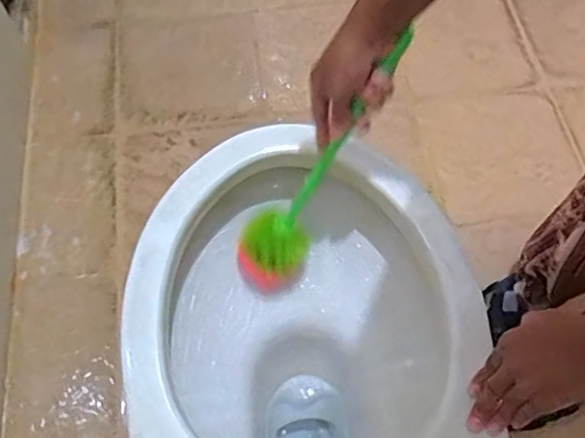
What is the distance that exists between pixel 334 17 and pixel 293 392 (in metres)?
0.888

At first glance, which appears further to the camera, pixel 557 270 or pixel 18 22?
pixel 18 22

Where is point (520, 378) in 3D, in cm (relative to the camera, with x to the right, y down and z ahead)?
(18.1, 12.7, 43.2)

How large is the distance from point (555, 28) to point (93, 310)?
118.4 centimetres

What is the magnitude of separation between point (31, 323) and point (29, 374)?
8.7cm

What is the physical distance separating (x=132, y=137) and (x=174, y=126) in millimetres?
87

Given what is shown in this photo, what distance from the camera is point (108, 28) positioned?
1243mm

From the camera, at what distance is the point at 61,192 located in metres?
1.048

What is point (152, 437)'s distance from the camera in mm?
491

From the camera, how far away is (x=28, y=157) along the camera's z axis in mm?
1058

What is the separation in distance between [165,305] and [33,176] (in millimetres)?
638

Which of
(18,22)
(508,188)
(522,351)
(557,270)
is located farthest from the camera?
(18,22)

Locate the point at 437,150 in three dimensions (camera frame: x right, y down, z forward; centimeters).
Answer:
(29.3, -13.9, 110.4)

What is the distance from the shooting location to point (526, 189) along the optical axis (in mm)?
1054

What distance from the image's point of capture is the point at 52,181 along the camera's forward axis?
1.058 meters

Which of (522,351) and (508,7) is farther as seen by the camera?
(508,7)

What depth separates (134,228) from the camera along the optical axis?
39.39 inches

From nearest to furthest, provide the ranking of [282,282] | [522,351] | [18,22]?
[522,351]
[282,282]
[18,22]

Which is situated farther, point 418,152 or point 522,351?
point 418,152

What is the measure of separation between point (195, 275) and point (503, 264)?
59.2cm

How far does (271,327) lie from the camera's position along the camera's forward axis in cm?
65.5

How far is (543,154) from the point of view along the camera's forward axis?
43.06 inches

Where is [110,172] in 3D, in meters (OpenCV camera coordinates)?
(-0.355, -0.090, 1.058)
